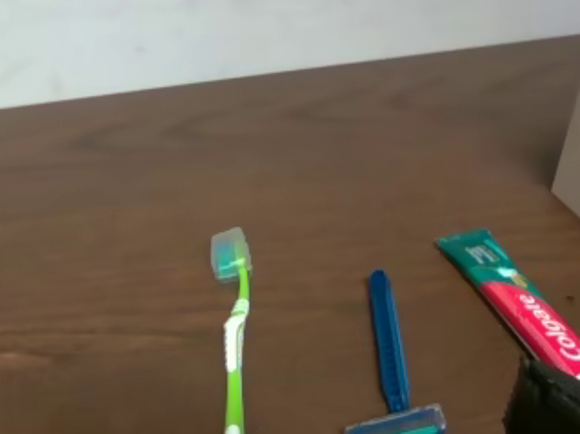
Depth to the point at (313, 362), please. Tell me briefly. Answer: Measured from the camera, the point at (313, 362) is 315 millimetres away.
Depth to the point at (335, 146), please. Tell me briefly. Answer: Measured from the camera, the point at (335, 146) is 495 millimetres away.
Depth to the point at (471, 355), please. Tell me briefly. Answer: Measured from the camera, the point at (471, 355) is 320 millimetres away.
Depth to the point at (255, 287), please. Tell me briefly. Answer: Measured from the camera, the point at (255, 287) is 359 millimetres away.
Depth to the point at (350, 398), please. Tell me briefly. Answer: Measured from the camera, the point at (350, 398) is 297 millimetres away.
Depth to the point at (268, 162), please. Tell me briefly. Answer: Measured from the camera, the point at (268, 162) is 477 millimetres away.
